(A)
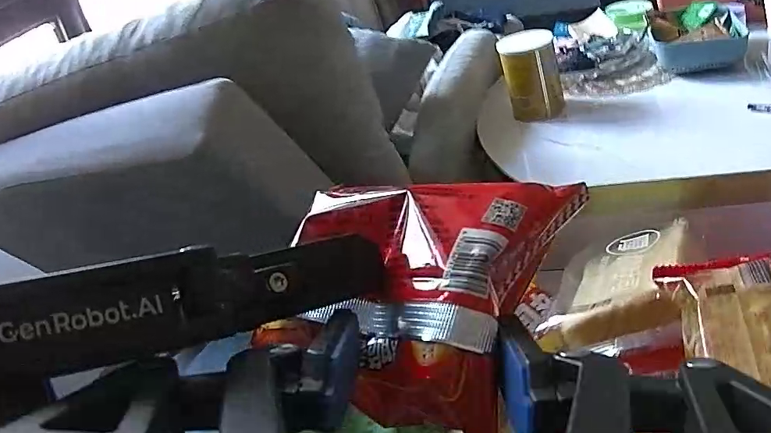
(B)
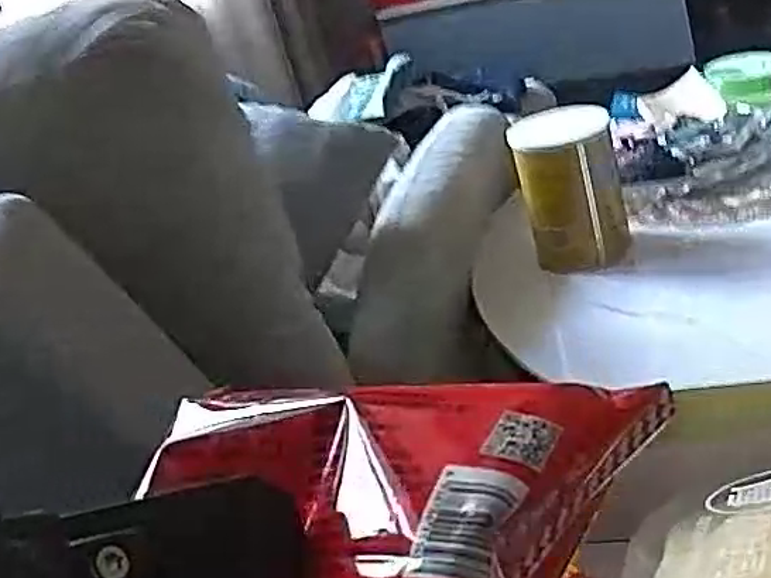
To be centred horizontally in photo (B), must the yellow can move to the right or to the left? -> left
